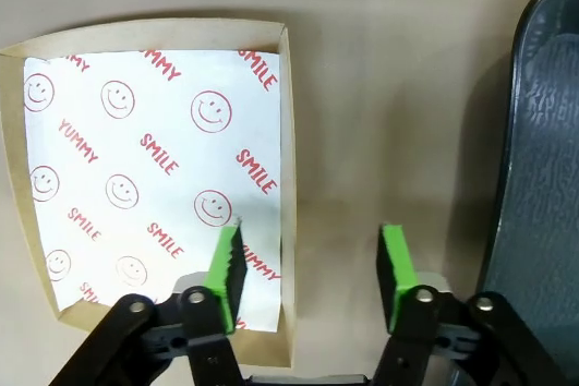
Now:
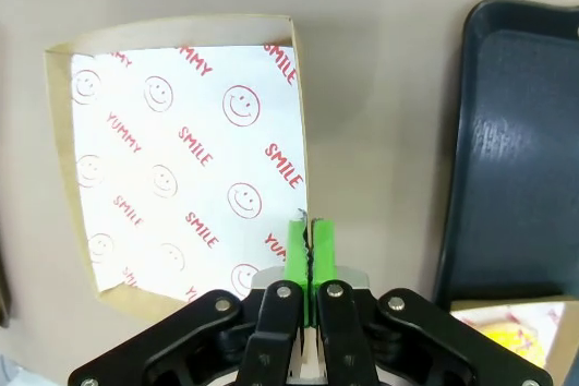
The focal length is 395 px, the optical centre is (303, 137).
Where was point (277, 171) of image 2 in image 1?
moved
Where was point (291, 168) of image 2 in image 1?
moved
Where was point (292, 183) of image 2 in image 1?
moved
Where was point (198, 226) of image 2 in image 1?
moved
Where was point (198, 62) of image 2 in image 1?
moved
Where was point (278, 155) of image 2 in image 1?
moved
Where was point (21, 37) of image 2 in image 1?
out of view
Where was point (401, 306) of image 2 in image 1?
on the gripper
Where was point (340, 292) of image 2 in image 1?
on the gripper
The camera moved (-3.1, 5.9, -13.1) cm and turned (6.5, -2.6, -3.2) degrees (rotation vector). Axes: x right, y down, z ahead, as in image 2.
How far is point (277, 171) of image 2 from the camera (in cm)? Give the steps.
Match in image 1: it moved, so can't triangulate
Estimated depth ≈ 15.2 cm
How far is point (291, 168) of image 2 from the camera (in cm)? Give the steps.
Match in image 1: it moved, so can't triangulate
Estimated depth ≈ 15.1 cm
